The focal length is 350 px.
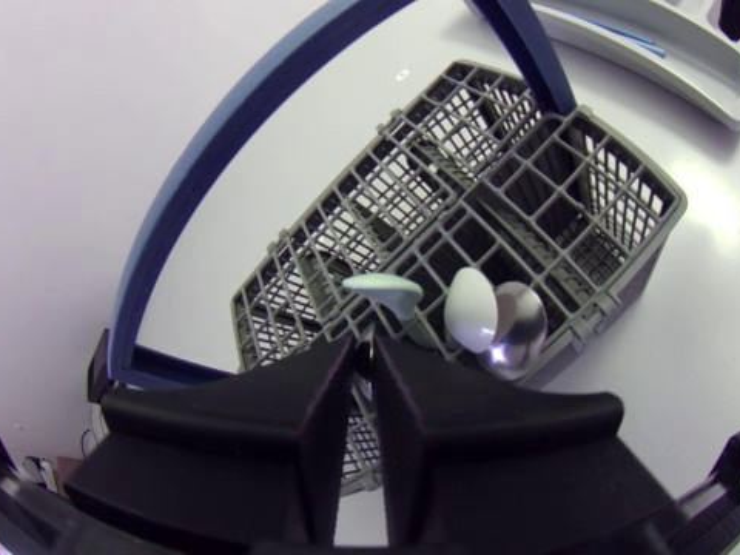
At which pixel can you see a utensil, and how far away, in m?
(381, 289), 0.102 m

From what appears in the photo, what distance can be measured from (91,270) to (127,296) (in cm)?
81.9

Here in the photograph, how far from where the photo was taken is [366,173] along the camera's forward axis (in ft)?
0.632

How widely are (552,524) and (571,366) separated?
0.201m

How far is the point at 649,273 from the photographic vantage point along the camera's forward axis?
138 mm

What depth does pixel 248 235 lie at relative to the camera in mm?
473

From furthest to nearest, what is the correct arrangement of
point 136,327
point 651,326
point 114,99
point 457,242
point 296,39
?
point 114,99 > point 651,326 > point 457,242 > point 136,327 > point 296,39

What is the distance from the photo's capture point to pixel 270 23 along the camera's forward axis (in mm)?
482

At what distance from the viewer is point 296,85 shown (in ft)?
0.247

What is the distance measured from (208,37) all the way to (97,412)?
109.3 cm

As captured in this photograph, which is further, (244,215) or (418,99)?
(244,215)

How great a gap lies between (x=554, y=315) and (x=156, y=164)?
715 mm

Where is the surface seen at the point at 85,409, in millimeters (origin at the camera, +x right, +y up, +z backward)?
(-1144, -566, -995)

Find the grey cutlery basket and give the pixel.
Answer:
(563, 170)

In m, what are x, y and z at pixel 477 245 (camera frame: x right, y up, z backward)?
(0.044, 0.012, -0.137)

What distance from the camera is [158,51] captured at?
42.5 cm

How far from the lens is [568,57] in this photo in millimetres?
247

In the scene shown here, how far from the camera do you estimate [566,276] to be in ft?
0.358
